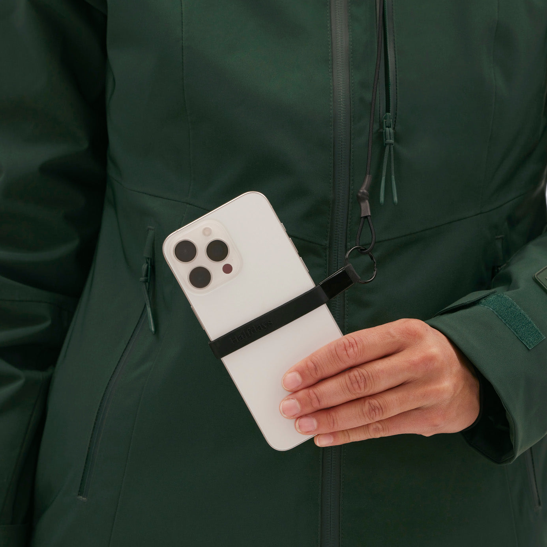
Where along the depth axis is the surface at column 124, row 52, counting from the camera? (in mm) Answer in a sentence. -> The distance from the camera to the surface at column 124, row 52 is 454 mm.
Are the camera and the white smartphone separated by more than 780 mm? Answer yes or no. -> No.
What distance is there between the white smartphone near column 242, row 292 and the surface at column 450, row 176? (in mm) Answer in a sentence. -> The surface at column 450, row 176 lies at a distance from the white smartphone near column 242, row 292 of about 175 mm.
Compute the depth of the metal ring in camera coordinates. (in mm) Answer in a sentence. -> Measured from the camera, the metal ring is 436 mm away.
